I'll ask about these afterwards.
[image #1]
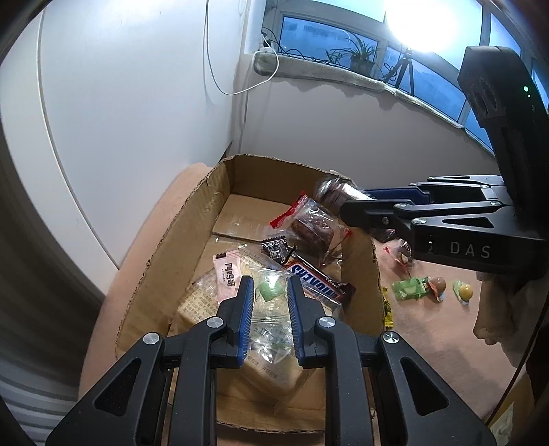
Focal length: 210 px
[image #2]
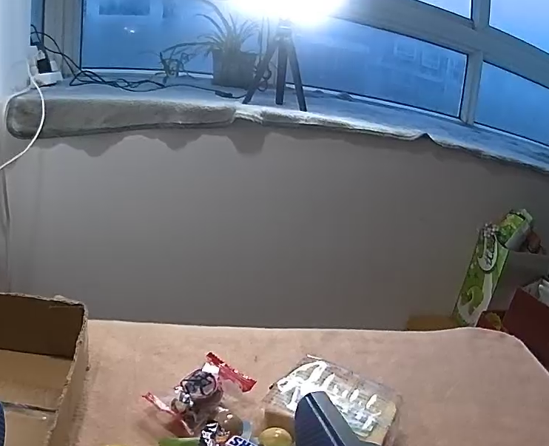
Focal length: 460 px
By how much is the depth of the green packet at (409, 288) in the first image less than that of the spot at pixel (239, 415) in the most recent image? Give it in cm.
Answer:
15.8
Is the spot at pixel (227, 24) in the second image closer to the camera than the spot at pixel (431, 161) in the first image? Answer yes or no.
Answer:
No.
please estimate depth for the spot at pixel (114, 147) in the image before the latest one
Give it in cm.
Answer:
16.2
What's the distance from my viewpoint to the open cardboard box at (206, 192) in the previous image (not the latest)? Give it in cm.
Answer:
21.8
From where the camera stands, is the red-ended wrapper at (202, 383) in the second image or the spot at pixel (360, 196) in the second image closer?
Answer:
red-ended wrapper at (202, 383) in the second image
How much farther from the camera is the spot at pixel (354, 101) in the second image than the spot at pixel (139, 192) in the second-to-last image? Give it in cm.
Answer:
139.8
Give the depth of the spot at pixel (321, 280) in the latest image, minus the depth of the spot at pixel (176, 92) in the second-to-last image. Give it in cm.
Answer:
75.0
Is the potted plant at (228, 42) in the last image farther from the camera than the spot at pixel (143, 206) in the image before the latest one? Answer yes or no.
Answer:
Yes.
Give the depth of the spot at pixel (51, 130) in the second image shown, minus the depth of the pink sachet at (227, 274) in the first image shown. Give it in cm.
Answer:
59.6
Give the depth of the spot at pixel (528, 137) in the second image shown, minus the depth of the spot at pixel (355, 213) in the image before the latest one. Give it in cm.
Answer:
181.9
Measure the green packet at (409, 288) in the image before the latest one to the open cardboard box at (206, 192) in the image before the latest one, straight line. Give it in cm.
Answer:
26.7
